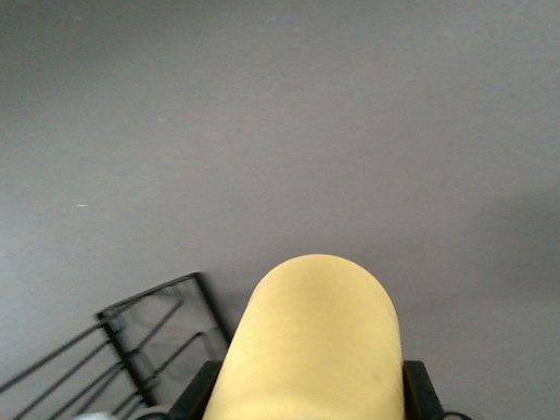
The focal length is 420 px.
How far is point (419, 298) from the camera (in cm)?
36.0
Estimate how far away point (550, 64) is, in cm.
28.9
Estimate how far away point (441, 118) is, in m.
0.315
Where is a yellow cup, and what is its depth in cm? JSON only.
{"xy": [304, 419], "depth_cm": 9.7}
